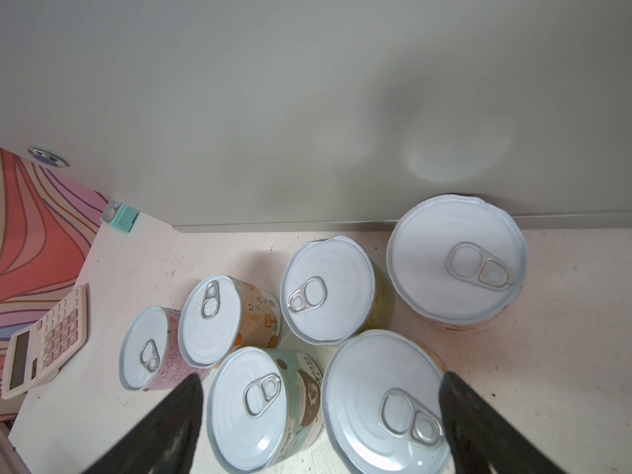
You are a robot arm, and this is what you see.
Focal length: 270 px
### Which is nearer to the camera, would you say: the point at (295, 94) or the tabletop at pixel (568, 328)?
the point at (295, 94)

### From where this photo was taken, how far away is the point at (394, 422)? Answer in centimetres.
14.4 centimetres

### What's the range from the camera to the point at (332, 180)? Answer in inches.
7.4 inches

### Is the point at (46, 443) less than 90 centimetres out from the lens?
yes

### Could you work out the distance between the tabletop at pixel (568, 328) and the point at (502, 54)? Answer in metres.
0.166 metres

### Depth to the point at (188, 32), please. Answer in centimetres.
10.6 centimetres

